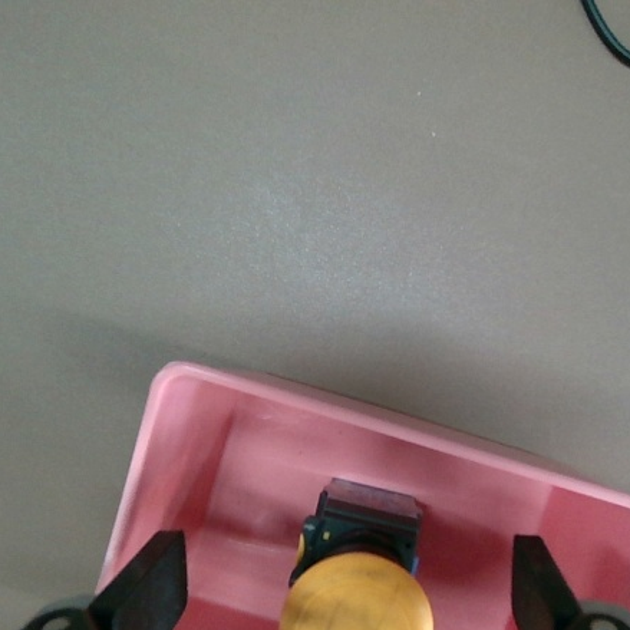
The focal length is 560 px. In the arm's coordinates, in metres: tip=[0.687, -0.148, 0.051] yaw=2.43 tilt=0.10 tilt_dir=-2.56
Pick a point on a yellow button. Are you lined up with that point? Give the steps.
Yellow button: pixel (356, 616)
Spot straight below the gripper: (354, 548)
Gap right in the picture ≈ 0.000 m
Gap up in the picture ≈ -0.006 m
Picture right, in the arm's axes = (cos(yaw), sin(yaw)) = (cos(2.43), sin(2.43)) = (-0.757, 0.653)
Picture up, in the arm's axes = (-sin(yaw), cos(yaw)) = (-0.653, -0.757)
Move = gap right * picture right + gap up * picture up = 0.000 * (-0.757, 0.653) + (-0.006) * (-0.653, -0.757) = (0.004, 0.005) m
New position = tip + move = (0.687, -0.148) + (0.004, 0.005) = (0.691, -0.143) m
Length of the move = sqrt(0.004^2 + 0.005^2) = 0.006 m
Lined up (within 0.02 m)? 0.006 < 0.02, so yes
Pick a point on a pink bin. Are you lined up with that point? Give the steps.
Pink bin: pixel (238, 451)
Spot straight below the gripper: (354, 548)
Gap right in the picture ≈ -0.047 m
Gap up in the picture ≈ 0.019 m
Picture right, in the arm's axes = (cos(yaw), sin(yaw)) = (cos(2.43), sin(2.43)) = (-0.757, 0.653)
Picture up, in the arm's axes = (-sin(yaw), cos(yaw)) = (-0.653, -0.757)
Move = gap right * picture right + gap up * picture up = -0.047 * (-0.757, 0.653) + 0.019 * (-0.653, -0.757) = (0.023, -0.045) m
New position = tip + move = (0.687, -0.148) + (0.023, -0.045) = (0.710, -0.193) m
Length of the move = sqrt(0.023^2 + (-0.045)^2) = 0.051 m
Lined up (within 0.02 m)? 0.051 >= 0.02, so no
